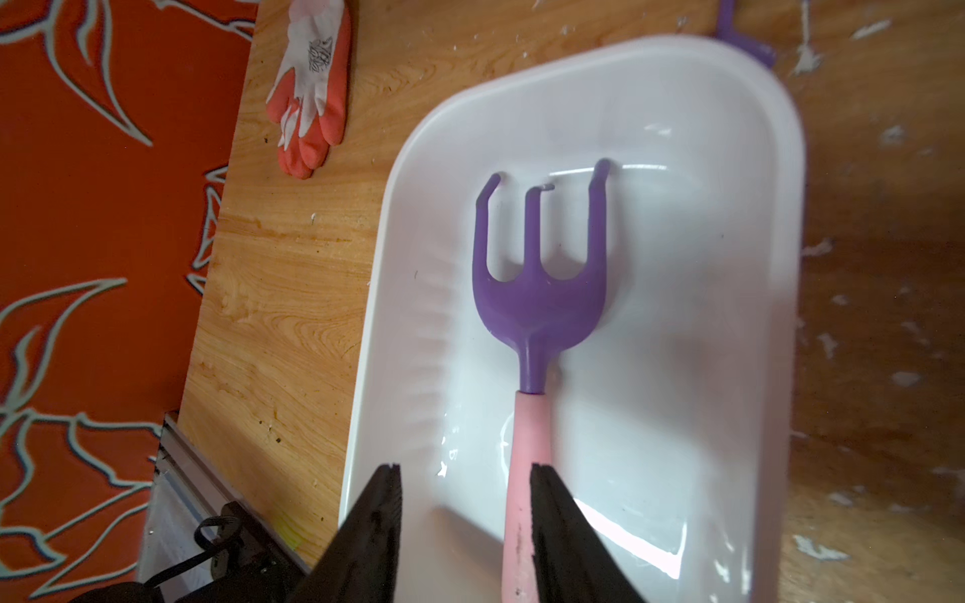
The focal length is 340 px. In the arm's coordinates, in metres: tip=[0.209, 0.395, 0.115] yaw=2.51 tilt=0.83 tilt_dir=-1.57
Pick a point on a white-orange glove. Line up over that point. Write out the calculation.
White-orange glove: at (306, 99)
Where the gripper would land: (575, 429)
Offset right in the image: about -0.229 m
Offset up in the image: about 0.254 m
Image right, in the arm's axes = (cos(yaw), sin(yaw)) = (cos(2.51), sin(2.51)) = (-0.807, 0.590)
Image up, in the arm's axes = (-sin(yaw), cos(yaw)) = (-0.590, -0.807)
Move = offset right * image right + offset up * image up = -0.229 * (-0.807, 0.590) + 0.254 * (-0.590, -0.807) = (0.035, -0.340) m
New position = tip + move = (0.209, 0.395) + (0.035, -0.340) = (0.244, 0.055) m
Distance to move = sqrt(0.035^2 + (-0.340)^2) = 0.342 m
Lined up to begin with (within 0.02 m)? 0.342 >= 0.02, so no
